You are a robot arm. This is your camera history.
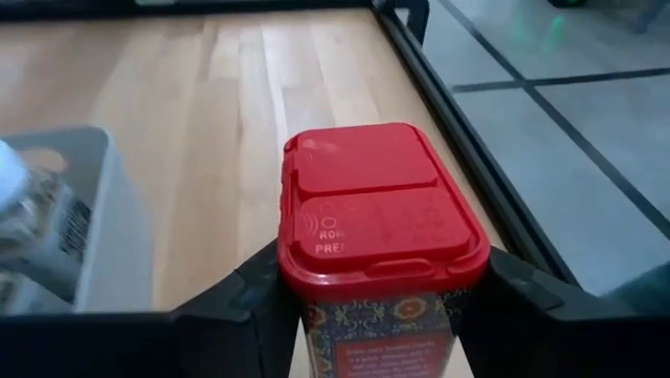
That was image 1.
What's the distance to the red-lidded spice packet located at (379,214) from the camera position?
about 8 cm
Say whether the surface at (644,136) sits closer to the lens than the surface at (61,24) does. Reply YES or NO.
NO
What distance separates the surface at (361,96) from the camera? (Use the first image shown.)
about 37 cm
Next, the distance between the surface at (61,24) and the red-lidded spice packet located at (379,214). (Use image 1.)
about 59 cm
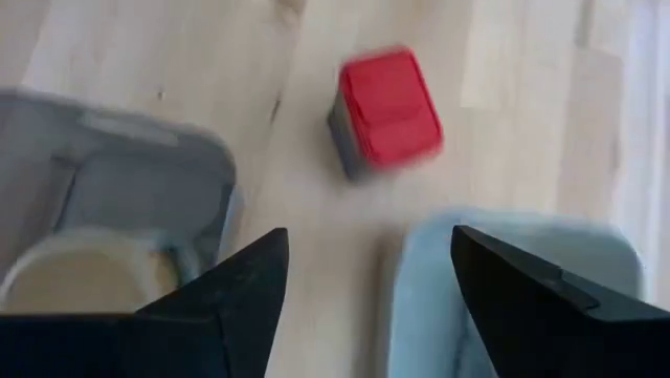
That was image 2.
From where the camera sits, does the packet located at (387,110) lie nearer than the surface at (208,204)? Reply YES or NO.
YES
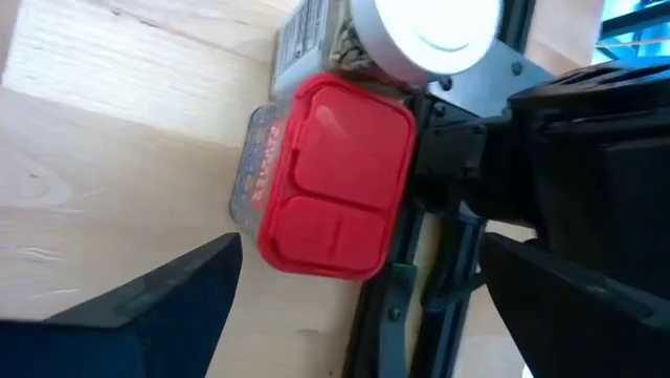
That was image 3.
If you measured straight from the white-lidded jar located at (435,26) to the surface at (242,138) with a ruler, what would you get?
about 12 cm
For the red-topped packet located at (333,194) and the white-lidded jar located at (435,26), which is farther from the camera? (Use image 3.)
the red-topped packet
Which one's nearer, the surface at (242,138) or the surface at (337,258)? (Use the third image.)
the surface at (337,258)
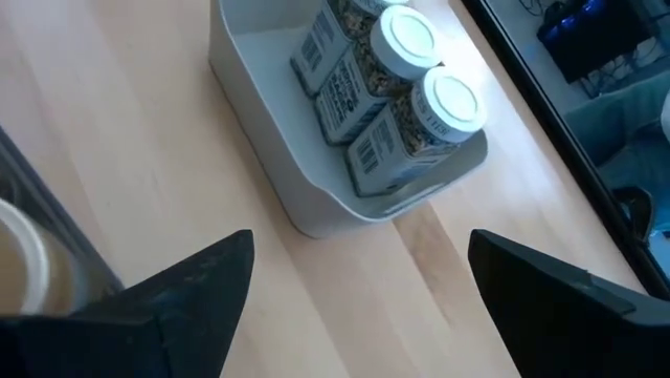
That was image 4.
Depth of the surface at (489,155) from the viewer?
about 36 cm
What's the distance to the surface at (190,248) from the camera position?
about 21 cm
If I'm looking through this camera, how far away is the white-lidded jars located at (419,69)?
about 19 cm
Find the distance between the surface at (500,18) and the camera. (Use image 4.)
about 46 cm
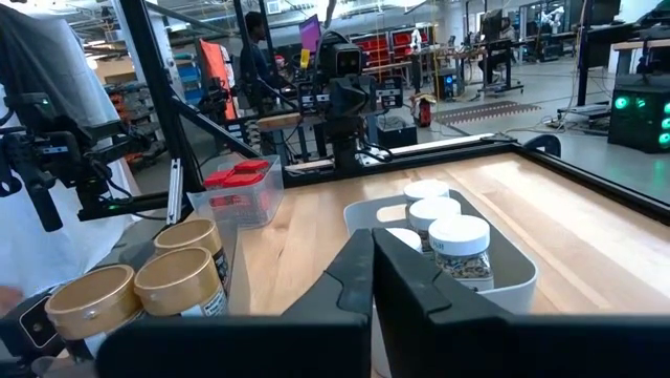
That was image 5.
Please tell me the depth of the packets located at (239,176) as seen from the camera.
about 62 cm
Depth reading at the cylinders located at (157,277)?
about 26 cm
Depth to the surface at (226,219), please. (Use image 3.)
about 18 cm
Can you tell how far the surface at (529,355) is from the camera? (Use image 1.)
about 6 cm
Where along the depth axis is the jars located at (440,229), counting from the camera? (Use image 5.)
about 26 cm
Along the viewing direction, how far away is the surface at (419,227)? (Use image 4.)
about 29 cm
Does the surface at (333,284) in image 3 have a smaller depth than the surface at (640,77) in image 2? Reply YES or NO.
YES
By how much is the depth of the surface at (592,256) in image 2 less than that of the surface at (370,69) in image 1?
22 cm
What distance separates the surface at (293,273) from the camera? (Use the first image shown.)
about 7 cm
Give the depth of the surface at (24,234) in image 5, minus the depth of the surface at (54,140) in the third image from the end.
202 cm
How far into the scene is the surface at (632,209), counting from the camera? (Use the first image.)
about 147 cm
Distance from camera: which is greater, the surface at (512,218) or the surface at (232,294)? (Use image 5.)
the surface at (512,218)
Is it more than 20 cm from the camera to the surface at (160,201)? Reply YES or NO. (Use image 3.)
NO
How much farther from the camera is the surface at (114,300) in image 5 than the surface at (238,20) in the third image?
8 cm
